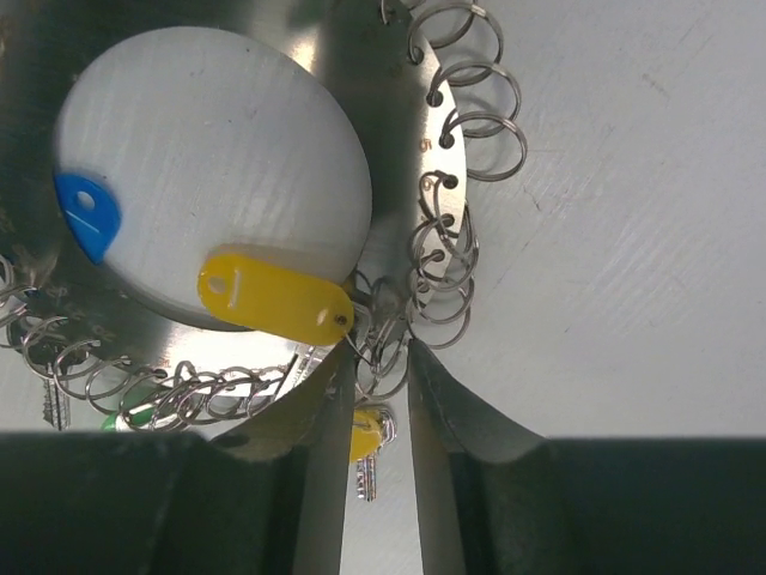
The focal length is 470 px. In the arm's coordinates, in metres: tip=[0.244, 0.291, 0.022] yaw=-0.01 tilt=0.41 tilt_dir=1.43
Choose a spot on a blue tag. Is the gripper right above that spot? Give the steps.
Blue tag: pixel (89, 206)
Spot straight below the gripper: (378, 336)
Error right in the image ~ -0.080 m
Error up in the image ~ 0.046 m
Image right, in the arm's axes = (cos(yaw), sin(yaw)) = (cos(-0.01), sin(-0.01)) = (1.000, -0.010)
Image up, in the arm's axes = (-sin(yaw), cos(yaw)) = (0.010, 1.000)
Move = error right * image right + error up * image up = -0.080 * (1.000, -0.010) + 0.046 * (0.010, 1.000) = (-0.080, 0.047) m
New position = tip + move = (0.244, 0.291) + (-0.080, 0.047) = (0.164, 0.338) m
Distance to move = sqrt((-0.080)**2 + 0.047**2) = 0.093 m
Lined up (within 0.02 m)? 0.093 >= 0.02, so no
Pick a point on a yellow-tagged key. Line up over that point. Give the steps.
Yellow-tagged key: pixel (254, 294)
Spot straight below the gripper: (378, 336)
Error right in the image ~ -0.038 m
Error up in the image ~ 0.019 m
Image right, in the arm's axes = (cos(yaw), sin(yaw)) = (cos(-0.01), sin(-0.01)) = (1.000, -0.010)
Image up, in the arm's axes = (-sin(yaw), cos(yaw)) = (0.010, 1.000)
Move = error right * image right + error up * image up = -0.038 * (1.000, -0.010) + 0.019 * (0.010, 1.000) = (-0.038, 0.019) m
New position = tip + move = (0.244, 0.291) + (-0.038, 0.019) = (0.206, 0.310) m
Distance to move = sqrt((-0.038)**2 + 0.019**2) = 0.042 m
Lined up to begin with (within 0.02 m)? 0.042 >= 0.02, so no
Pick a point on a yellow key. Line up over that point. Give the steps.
Yellow key: pixel (365, 431)
Spot straight below the gripper: (378, 336)
Error right in the image ~ -0.005 m
Error up in the image ~ -0.040 m
Image right, in the arm's axes = (cos(yaw), sin(yaw)) = (cos(-0.01), sin(-0.01)) = (1.000, -0.010)
Image up, in the arm's axes = (-sin(yaw), cos(yaw)) = (0.010, 1.000)
Move = error right * image right + error up * image up = -0.005 * (1.000, -0.010) + (-0.040) * (0.010, 1.000) = (-0.005, -0.040) m
New position = tip + move = (0.244, 0.291) + (-0.005, -0.040) = (0.239, 0.251) m
Distance to move = sqrt((-0.005)**2 + (-0.040)**2) = 0.040 m
Lined up to begin with (within 0.02 m)? 0.040 >= 0.02, so no
